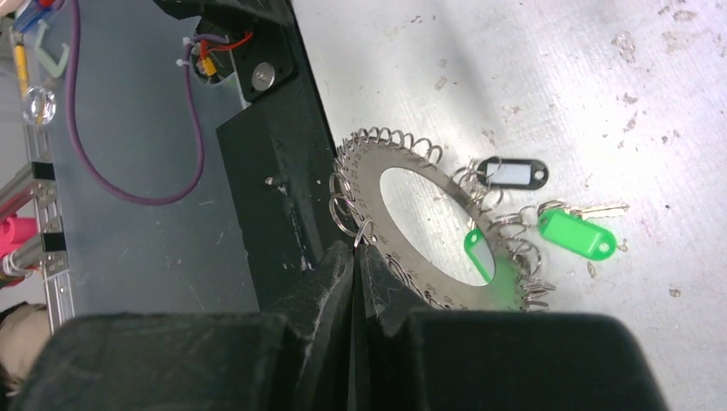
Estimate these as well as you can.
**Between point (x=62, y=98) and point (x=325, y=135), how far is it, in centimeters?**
53.4

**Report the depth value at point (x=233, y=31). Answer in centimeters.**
38.2

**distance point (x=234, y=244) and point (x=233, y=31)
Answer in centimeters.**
22.3

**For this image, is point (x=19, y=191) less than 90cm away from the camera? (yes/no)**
yes

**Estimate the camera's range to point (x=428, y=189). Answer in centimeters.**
29.7

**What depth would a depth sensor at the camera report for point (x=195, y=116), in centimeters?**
43.9

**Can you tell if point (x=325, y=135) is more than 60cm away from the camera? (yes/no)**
no

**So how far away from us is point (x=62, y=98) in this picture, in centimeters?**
60.3

